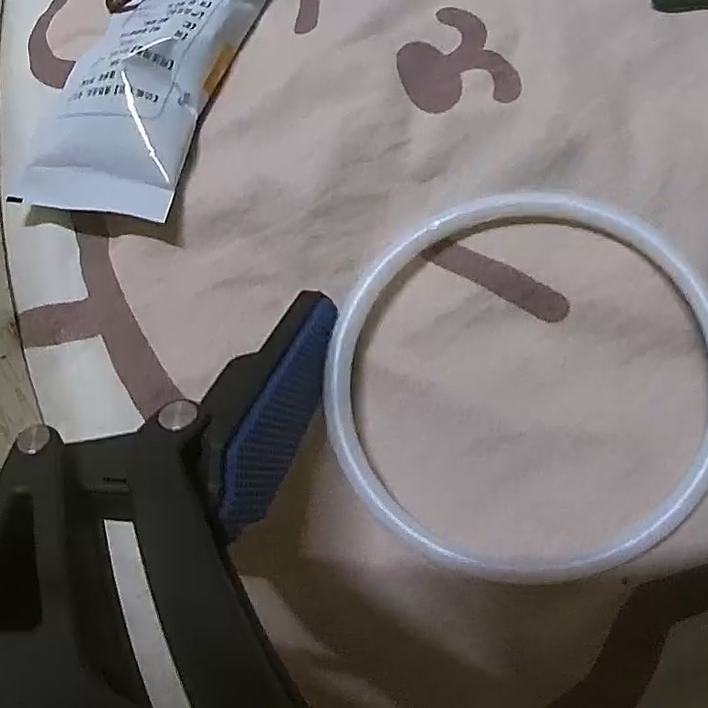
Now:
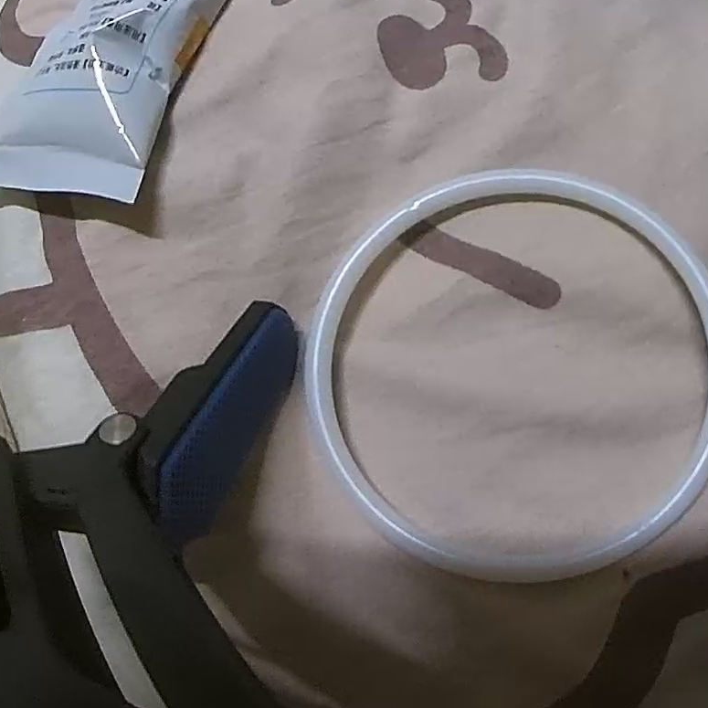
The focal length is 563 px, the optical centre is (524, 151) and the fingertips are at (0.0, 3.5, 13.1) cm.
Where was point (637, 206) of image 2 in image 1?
[641, 226]
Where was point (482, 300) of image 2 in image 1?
[495, 313]
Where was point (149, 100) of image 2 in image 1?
[178, 124]
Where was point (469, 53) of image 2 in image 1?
[484, 77]
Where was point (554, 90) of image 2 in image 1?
[564, 112]
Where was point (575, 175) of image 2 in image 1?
[584, 198]
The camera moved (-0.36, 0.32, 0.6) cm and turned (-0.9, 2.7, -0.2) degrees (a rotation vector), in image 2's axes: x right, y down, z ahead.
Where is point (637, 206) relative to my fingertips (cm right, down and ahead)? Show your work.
Same point in image 1: (641, 226)
Lens distortion: small
With the camera's turn undone = (641, 226) rotated by (0.9, -2.7, 0.2) degrees = (613, 217)
Parallax in x = 613 - 637 = -24 px
Pixels from centre = 613 - 524 = 89 px
Depth = (focal length * move right - pixels from centre * move ahead) / parallax = (563 * (-0.36) - 89 * 0.6) / (-24) = (-202.68 - 53.4) / (-24) = -256.08 / (-24) = 10.7 cm
Right of the camera = (x - centre x) * depth / focal length = (637 - 524) * 10.7 / 563 = 2.1 cm
Down from the camera = (y - centre y) * depth / focal length = (206 - 151) * 10.7 / 563 = 1.0 cm
Offset = (right, down, depth) - fingertips = (2.1, 1.0, 10.7) - (0.0, 3.5, 13.1) = (2.1, -2.5, -2.4) cm
Between the fingers? no
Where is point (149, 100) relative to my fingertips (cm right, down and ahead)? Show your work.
Same point in image 1: (178, 124)
Lens distortion: too large to triangulate
Estimated depth ~ 11.2 cm
Right of the camera ~ -8.9 cm
Down from the camera ~ -1.2 cm
Offset = (right, down, depth) - fingertips = (-8.9, -1.2, 11.2) - (0.0, 3.5, 13.1) = (-8.9, -4.7, -1.9) cm
Between the fingers? no
